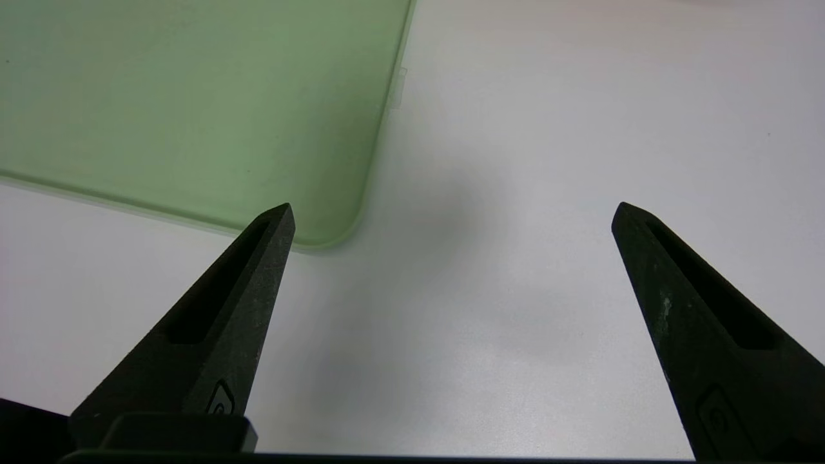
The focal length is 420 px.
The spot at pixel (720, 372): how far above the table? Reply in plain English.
It's 19.9 cm up.
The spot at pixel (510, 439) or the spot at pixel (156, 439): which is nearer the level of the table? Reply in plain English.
It's the spot at pixel (510, 439).
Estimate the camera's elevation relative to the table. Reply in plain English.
The camera is at 27.7 cm.
